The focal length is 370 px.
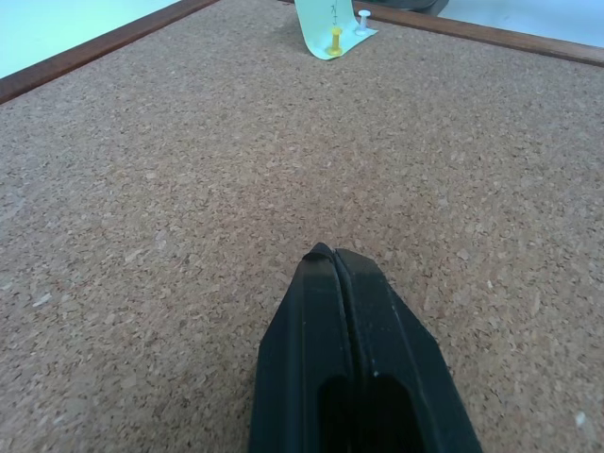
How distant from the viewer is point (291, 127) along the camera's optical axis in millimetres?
155

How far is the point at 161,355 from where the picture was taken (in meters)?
0.09

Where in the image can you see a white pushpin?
[364,17]

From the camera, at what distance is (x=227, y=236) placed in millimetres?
118

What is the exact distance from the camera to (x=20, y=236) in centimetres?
11.8

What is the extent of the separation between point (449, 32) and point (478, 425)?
21.3cm

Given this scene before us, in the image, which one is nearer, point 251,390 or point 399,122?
point 251,390

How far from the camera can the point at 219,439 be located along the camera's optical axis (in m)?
0.08

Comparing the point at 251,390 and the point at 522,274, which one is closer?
the point at 251,390

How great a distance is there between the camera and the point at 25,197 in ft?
0.42

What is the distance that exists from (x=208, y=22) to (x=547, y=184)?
0.21m

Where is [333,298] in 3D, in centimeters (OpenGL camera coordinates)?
(0.6, -1.4, -7.5)

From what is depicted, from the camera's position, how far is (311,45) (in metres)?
0.20

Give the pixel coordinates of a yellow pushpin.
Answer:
(336, 39)

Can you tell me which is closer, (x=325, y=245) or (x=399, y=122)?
(x=325, y=245)

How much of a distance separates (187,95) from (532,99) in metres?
0.16

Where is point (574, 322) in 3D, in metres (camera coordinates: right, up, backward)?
(0.073, -0.025, -0.098)

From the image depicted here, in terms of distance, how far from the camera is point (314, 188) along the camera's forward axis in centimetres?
13.2

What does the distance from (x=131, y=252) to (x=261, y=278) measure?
0.04 metres
